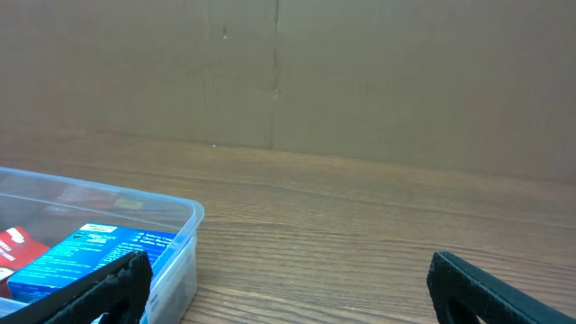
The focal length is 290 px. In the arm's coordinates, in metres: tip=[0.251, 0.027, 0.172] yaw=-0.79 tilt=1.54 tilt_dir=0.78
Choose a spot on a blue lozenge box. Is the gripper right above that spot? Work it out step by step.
Blue lozenge box: at (101, 242)
Where the gripper would land: below the picture
Offset right in the picture ≈ -0.160 m
Offset up in the picture ≈ 0.133 m
Picture right, in the arm's axes = (cos(yaw), sin(yaw)) = (cos(-0.79), sin(-0.79)) = (0.704, -0.710)
Picture up, in the arm's axes = (-sin(yaw), cos(yaw)) = (0.710, 0.704)
Move = offset right × picture right + offset up × picture up = -0.160 × (0.704, -0.710) + 0.133 × (0.710, 0.704) = (-0.018, 0.207) m
Target = tip + move = (0.251, 0.027) + (-0.018, 0.207) = (0.233, 0.234) m
Distance to move = √((-0.018)² + 0.207²) = 0.208 m
Lined up (within 0.02 m)? 0.208 ≥ 0.02, so no
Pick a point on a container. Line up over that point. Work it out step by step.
Container: at (50, 203)
Where the gripper would land: below the picture
Offset right in the picture ≈ -0.253 m
Offset up in the picture ≈ 0.195 m
Picture right, in the arm's axes = (cos(yaw), sin(yaw)) = (cos(-0.79), sin(-0.79)) = (0.704, -0.710)
Picture up, in the arm's axes = (-sin(yaw), cos(yaw)) = (0.710, 0.704)
Move = offset right × picture right + offset up × picture up = -0.253 × (0.704, -0.710) + 0.195 × (0.710, 0.704) = (-0.040, 0.317) m
Target = tip + move = (0.251, 0.027) + (-0.040, 0.317) = (0.211, 0.344) m
Distance to move = √((-0.040)² + 0.317²) = 0.320 m
Lined up already (within 0.02 m)? 0.320 ≥ 0.02, so no
